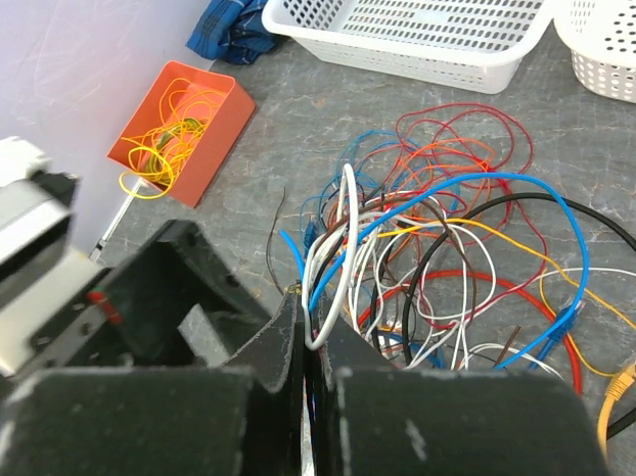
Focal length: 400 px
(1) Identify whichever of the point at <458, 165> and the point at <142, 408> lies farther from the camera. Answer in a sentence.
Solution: Of the pair the point at <458, 165> and the point at <142, 408>, the one farther out is the point at <458, 165>.
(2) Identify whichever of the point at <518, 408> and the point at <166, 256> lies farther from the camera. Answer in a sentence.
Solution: Of the pair the point at <518, 408> and the point at <166, 256>, the one farther out is the point at <166, 256>.
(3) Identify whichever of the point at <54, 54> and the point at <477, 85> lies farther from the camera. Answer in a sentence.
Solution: Of the pair the point at <54, 54> and the point at <477, 85>, the one farther out is the point at <54, 54>.
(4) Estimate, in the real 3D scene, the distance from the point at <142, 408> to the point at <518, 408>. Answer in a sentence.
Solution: The 3D distance between the point at <142, 408> and the point at <518, 408> comes to 0.030 m.
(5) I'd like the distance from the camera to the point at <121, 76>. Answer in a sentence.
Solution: In this image, the depth of the point at <121, 76> is roughly 0.672 m.
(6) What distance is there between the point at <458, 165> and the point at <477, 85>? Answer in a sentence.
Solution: The distance of the point at <458, 165> from the point at <477, 85> is about 0.093 m.
